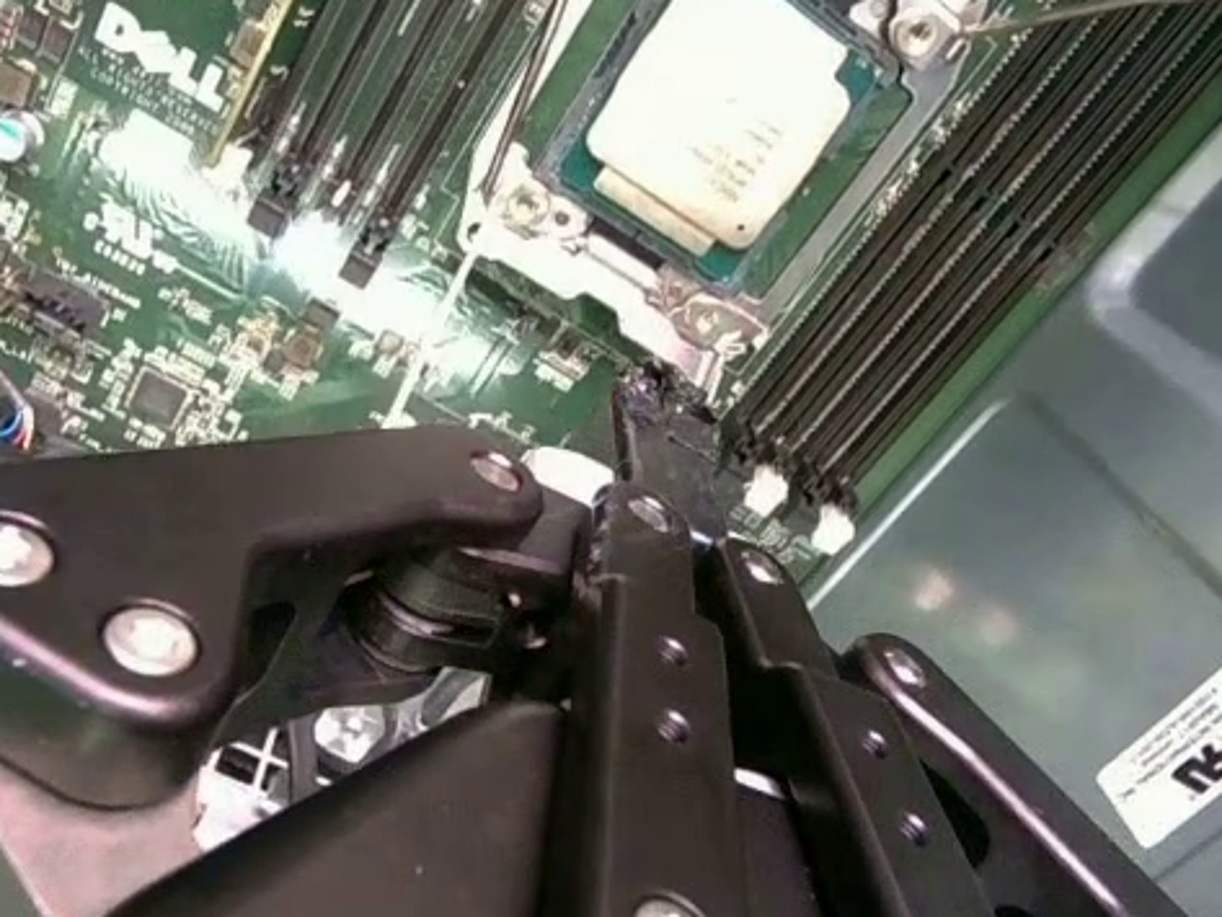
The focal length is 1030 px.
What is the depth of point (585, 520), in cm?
12.5
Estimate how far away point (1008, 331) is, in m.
0.235
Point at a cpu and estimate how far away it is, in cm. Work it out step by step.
Position in the image: (722, 117)
Endpoints: (656, 198), (797, 10)
Apparent span = √((797 - 656)² + (198 - 10)²) = 235 px
True span ≈ 4.4 cm
Depth = focal length · true span / apparent span = 1030 · 4.4 / 235 = 19.3 cm
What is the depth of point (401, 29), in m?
0.199
